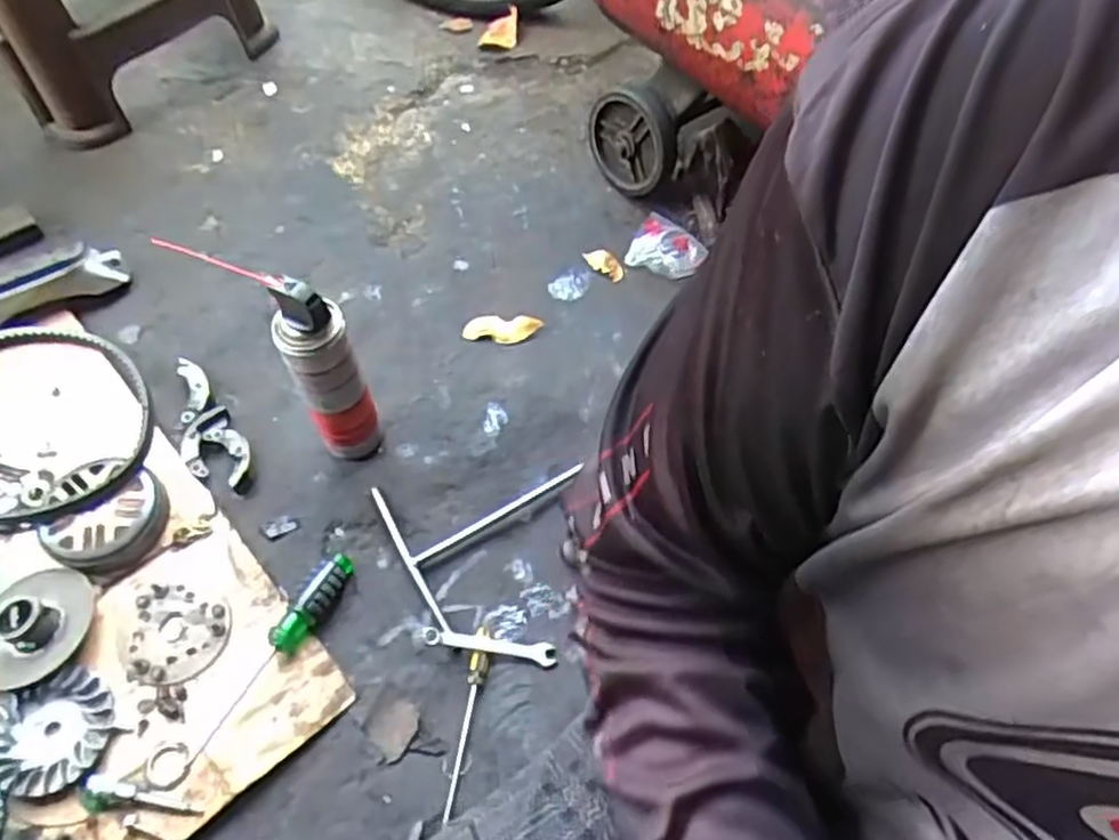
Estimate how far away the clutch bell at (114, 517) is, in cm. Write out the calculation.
Edge pixels: (53, 558), (167, 493)
Actual size ≈ 13.3 cm
Size in pixels = √((167 − 53)² + (558 − 493)²) = 131 px
Focal length ≈ 790 px
Depth = focal length × actual size / size in pixels = 790 × 13.3 / 131 = 80.2 cm
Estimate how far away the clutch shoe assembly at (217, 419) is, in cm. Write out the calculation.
Edge pixels: (176, 364), (250, 482)
Actual size ≈ 15.2 cm
Size in pixels = √((250 − 176)² + (482 − 364)²) = 139 px
Depth = focal length × actual size / size in pixels = 790 × 15.2 / 139 = 86.4 cm
